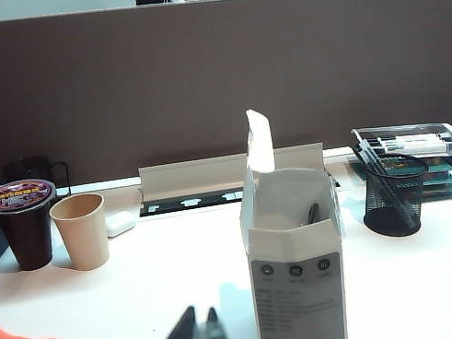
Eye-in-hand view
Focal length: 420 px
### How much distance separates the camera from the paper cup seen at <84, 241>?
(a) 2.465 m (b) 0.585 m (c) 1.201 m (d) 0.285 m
b

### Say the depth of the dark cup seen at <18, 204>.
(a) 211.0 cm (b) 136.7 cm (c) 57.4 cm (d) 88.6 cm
c

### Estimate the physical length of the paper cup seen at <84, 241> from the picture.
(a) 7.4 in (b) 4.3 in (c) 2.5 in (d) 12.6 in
b

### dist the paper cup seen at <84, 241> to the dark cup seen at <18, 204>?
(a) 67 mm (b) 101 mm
b

